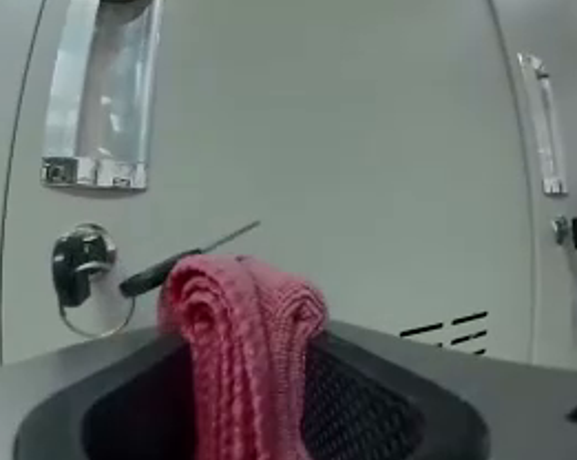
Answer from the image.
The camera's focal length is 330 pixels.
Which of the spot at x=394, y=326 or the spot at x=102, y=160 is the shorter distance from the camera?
the spot at x=102, y=160

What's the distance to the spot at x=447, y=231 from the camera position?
177 mm

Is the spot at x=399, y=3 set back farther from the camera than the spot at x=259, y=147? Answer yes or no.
yes

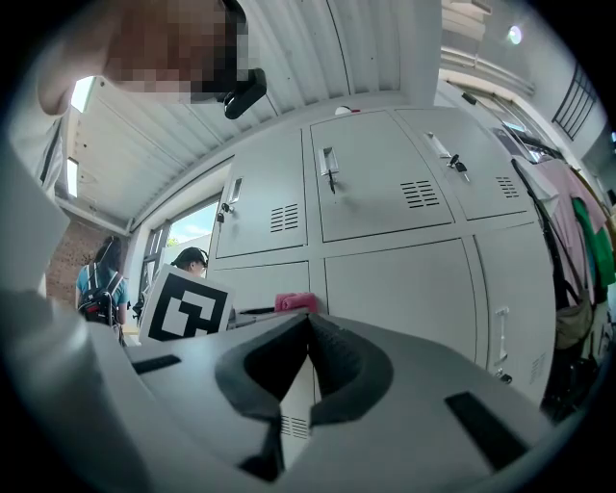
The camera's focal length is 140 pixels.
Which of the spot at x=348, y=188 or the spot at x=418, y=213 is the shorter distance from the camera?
the spot at x=418, y=213

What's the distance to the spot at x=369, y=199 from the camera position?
272 mm

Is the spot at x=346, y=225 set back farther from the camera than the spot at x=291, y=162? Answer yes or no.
no

